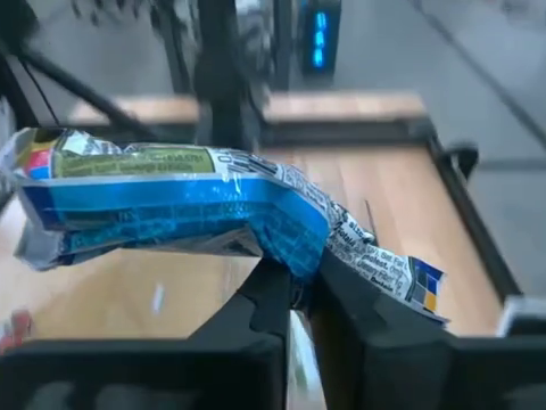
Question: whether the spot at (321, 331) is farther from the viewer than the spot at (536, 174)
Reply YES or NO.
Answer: NO.

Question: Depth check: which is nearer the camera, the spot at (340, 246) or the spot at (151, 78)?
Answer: The spot at (340, 246).

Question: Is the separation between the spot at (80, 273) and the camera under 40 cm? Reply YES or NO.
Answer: NO.

